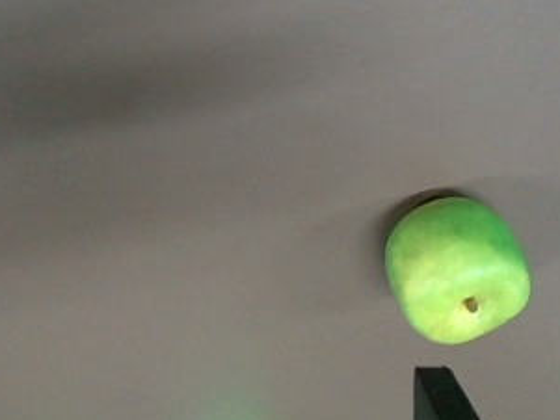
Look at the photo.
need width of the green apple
Around 74 mm across.
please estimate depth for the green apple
Approximately 390 mm.
